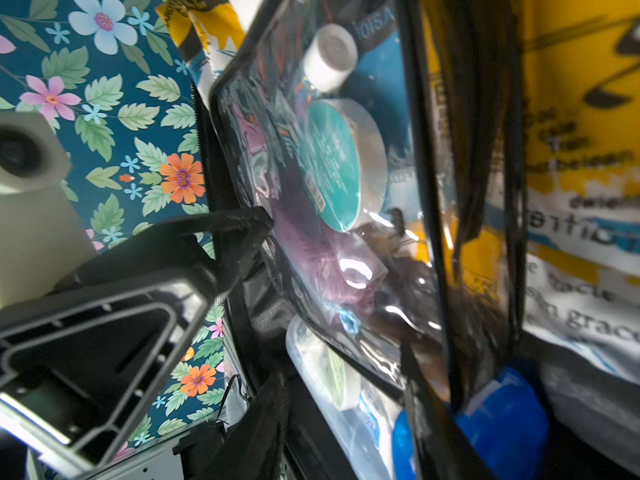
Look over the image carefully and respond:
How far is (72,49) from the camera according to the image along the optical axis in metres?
0.498

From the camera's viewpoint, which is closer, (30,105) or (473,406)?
(473,406)

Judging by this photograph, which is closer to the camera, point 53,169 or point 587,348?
point 587,348

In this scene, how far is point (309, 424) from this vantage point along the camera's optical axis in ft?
0.625

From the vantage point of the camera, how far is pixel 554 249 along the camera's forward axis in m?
0.072

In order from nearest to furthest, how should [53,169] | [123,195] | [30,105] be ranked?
[53,169]
[30,105]
[123,195]

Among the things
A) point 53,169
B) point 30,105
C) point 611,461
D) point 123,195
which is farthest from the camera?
point 123,195

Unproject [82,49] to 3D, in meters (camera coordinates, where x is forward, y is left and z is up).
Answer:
(0.503, 0.414, 0.313)

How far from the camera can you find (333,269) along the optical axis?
5.64 inches

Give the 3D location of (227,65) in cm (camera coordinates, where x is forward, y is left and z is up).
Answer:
(17.1, 5.7, 10.3)

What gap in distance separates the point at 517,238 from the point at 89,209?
71.4 centimetres

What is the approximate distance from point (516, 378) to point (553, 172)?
0.299 feet

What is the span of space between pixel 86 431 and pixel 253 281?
14.8 cm

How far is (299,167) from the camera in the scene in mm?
136

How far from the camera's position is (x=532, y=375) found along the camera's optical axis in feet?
0.379

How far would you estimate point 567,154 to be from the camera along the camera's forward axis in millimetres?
59

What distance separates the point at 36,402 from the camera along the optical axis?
103 mm

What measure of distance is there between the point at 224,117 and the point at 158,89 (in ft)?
1.664

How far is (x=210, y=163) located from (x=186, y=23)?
82 mm

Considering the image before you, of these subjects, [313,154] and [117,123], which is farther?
[117,123]

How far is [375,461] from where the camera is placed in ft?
0.460

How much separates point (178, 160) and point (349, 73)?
636 mm

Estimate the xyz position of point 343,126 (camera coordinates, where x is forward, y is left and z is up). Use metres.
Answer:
(0.094, -0.009, 0.038)
